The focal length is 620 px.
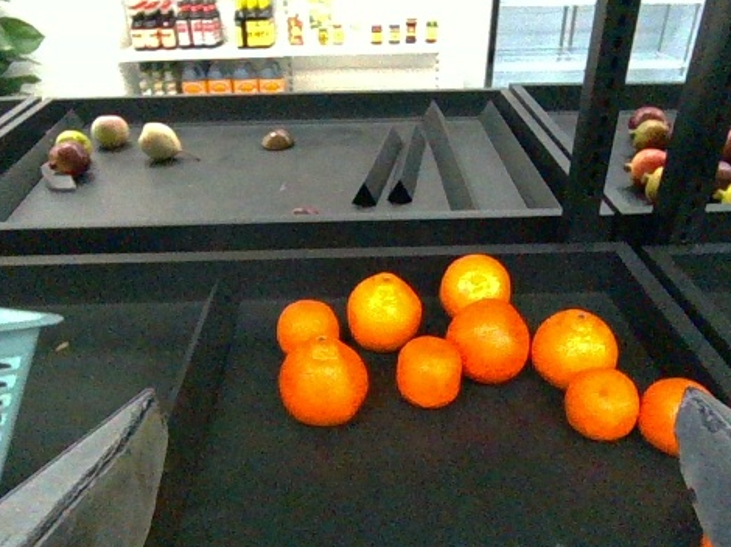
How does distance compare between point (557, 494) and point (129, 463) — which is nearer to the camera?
point (129, 463)

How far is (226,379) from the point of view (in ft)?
2.48

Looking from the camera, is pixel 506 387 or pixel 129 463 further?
pixel 506 387

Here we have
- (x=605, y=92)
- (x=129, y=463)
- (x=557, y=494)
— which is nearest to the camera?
(x=129, y=463)

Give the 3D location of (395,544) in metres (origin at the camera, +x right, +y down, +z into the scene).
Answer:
(0.027, 0.246, 0.562)

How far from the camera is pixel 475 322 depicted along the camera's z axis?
2.380ft

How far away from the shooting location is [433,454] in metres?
0.65

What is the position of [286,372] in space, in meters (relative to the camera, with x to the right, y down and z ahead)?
(-0.085, 0.107, 0.671)

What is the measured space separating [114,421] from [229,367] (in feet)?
2.31

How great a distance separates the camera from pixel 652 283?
0.80m

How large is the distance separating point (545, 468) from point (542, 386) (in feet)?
0.41

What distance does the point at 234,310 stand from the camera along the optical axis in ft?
2.84

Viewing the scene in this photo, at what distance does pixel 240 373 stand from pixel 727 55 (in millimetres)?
687

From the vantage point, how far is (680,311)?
2.474 ft

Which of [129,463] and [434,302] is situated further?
[434,302]

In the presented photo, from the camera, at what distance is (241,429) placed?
68.3 centimetres

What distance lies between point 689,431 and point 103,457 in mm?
87

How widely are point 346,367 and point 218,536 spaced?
0.674 ft

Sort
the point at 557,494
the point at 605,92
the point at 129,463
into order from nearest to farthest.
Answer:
1. the point at 129,463
2. the point at 557,494
3. the point at 605,92

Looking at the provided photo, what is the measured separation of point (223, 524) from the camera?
1.908 feet

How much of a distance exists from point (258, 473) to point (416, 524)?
0.549ft

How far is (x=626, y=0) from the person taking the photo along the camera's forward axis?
757mm

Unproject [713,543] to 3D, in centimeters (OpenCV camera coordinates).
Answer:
(5.1, 4.0, 9.1)
